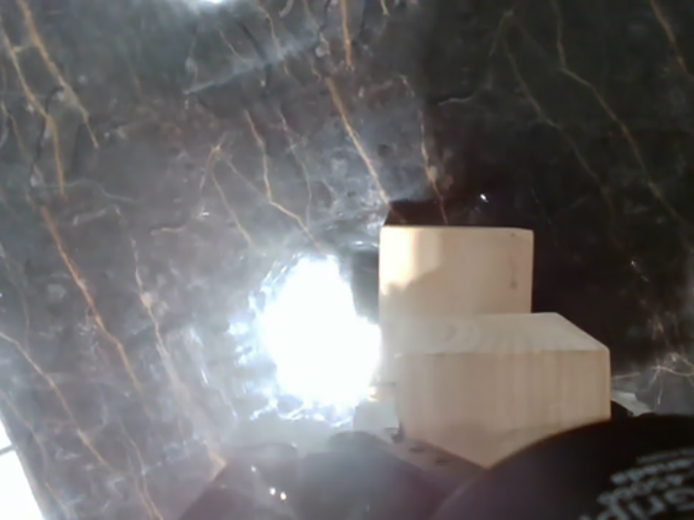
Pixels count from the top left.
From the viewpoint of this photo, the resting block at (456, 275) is 24.7 cm away.
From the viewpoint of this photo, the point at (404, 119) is 30.1 cm away.
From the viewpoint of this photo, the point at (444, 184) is 30.2 cm away.
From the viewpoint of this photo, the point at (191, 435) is 31.8 cm away.
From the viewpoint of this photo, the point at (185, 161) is 30.9 cm away.
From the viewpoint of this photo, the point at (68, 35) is 30.9 cm away.
